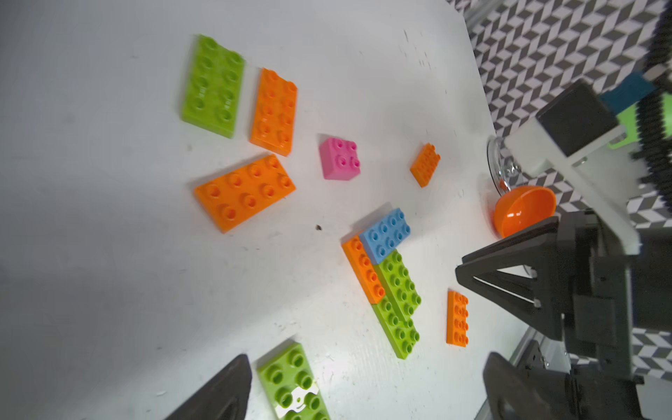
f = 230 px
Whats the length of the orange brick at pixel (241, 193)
Approximately 0.06m.
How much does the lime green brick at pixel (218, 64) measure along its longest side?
I'd guess 0.06m.
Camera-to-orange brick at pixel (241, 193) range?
Roughly 0.17m.
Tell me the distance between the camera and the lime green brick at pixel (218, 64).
The camera is 0.17m from the lime green brick at pixel (218, 64).
